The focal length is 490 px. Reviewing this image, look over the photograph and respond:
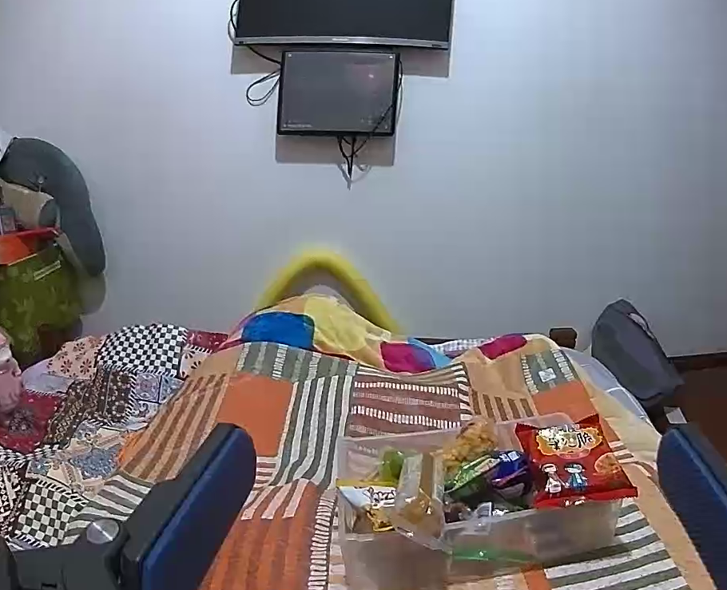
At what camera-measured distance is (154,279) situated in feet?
5.725

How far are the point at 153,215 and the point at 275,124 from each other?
0.552 meters

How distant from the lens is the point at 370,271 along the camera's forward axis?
176.2 centimetres

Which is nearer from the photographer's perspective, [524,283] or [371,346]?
[371,346]

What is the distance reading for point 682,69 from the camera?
1.527 metres

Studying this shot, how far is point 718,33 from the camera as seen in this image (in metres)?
1.464

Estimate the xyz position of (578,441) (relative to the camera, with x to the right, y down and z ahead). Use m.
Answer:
(0.196, 0.140, 0.412)

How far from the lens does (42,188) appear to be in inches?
57.81

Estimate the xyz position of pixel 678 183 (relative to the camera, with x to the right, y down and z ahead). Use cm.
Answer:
(127.1, -46.7, 167.1)

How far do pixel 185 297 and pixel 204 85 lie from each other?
2.504 feet

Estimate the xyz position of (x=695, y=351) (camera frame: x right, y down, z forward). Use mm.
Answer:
(1540, 279, 1912)

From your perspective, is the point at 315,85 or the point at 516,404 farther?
the point at 315,85

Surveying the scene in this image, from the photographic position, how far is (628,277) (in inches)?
70.41

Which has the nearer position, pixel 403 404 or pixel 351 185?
pixel 403 404

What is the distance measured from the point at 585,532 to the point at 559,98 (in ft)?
5.290

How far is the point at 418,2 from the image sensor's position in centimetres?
142.1

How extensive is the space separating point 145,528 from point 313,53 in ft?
5.316

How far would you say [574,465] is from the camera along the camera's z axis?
387 mm

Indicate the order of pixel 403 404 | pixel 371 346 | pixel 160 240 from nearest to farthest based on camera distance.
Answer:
pixel 403 404 < pixel 371 346 < pixel 160 240

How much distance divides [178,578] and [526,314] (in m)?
1.873

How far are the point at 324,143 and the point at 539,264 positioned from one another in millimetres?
909

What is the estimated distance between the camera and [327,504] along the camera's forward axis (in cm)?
49.8

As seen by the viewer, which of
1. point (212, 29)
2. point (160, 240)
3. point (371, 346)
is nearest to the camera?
point (371, 346)
